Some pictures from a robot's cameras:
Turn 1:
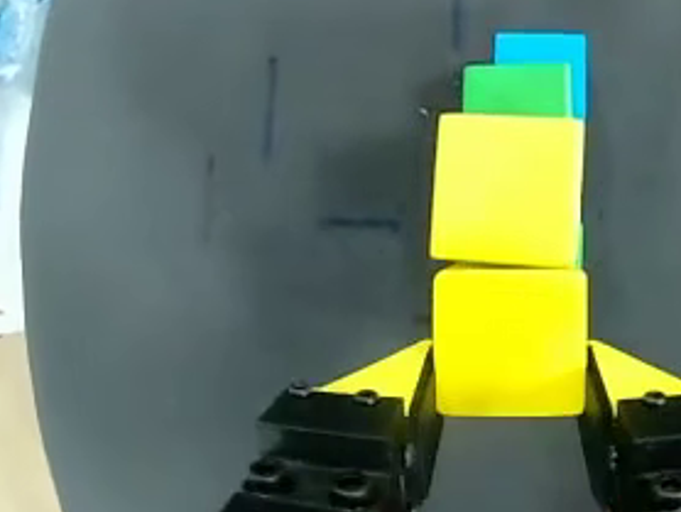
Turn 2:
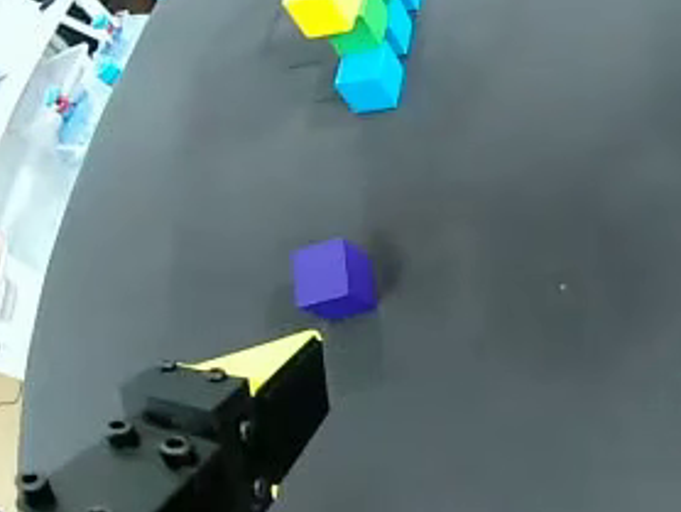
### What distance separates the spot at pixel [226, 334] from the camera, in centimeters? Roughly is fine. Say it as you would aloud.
Thirty-one centimetres

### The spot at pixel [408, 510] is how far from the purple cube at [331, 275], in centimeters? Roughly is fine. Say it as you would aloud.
Twelve centimetres

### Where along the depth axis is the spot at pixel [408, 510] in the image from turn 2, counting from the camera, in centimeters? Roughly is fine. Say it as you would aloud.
Twenty-three centimetres

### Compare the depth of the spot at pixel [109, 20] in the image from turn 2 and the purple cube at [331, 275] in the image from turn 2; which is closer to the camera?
The purple cube at [331, 275] in the image from turn 2

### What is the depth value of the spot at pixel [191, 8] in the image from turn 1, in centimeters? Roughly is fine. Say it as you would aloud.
Twenty-four centimetres

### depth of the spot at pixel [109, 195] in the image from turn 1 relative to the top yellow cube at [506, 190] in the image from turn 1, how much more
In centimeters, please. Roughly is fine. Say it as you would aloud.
Seventeen centimetres

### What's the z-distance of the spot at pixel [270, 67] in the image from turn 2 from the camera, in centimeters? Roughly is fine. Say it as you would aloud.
Thirty-eight centimetres

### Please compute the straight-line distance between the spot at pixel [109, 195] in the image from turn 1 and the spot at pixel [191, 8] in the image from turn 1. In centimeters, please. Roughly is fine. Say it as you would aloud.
Eleven centimetres

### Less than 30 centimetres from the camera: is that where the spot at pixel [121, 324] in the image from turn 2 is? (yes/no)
No

